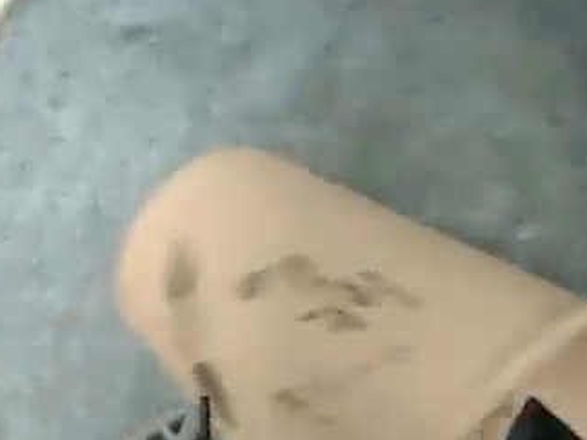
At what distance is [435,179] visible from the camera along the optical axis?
0.195 meters

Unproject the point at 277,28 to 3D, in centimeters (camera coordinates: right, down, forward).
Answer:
(-0.4, -5.1, 22.3)

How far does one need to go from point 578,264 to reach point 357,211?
0.056 metres

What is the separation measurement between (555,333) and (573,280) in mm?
65

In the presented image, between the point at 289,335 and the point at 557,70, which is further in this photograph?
the point at 557,70

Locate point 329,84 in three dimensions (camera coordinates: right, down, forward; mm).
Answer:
(9, -34, 213)

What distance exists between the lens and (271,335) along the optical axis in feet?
0.455

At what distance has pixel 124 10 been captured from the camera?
245mm

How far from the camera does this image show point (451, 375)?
0.118m

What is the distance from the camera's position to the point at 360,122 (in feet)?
0.677

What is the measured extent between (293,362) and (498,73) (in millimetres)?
98

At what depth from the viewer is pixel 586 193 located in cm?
18.2

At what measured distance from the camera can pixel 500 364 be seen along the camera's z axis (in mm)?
115

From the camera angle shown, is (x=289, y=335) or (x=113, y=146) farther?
(x=113, y=146)

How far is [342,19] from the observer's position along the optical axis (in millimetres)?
216

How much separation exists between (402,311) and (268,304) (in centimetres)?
2.6
